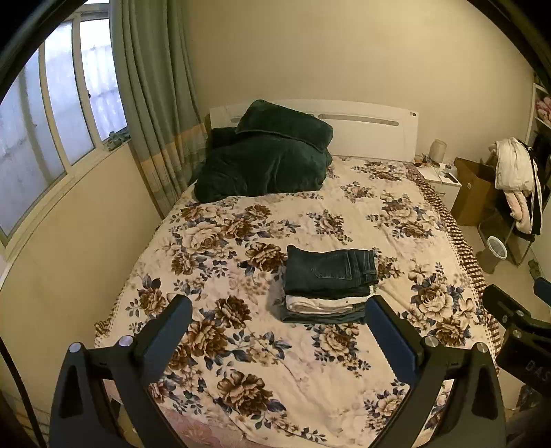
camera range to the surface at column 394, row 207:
111.6 cm
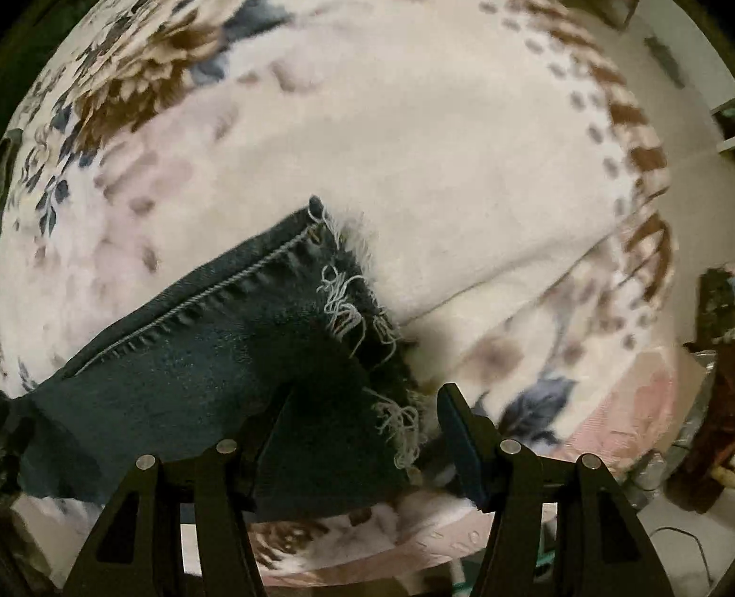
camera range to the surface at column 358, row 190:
14.0 cm
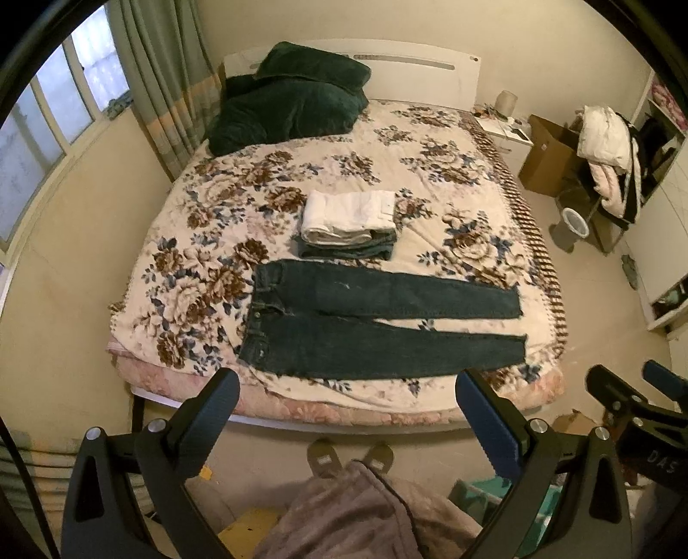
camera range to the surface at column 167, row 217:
99.7 cm
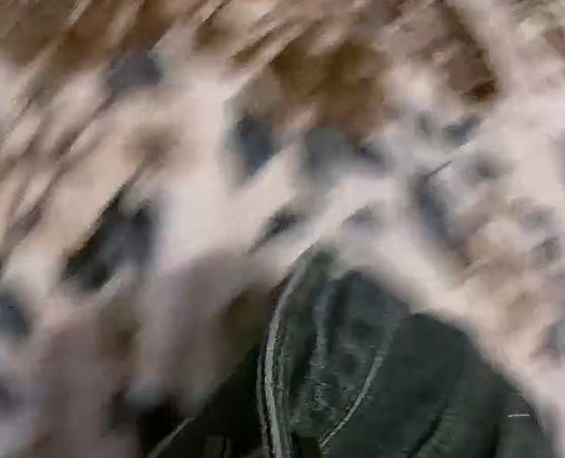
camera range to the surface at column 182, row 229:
22.0 cm
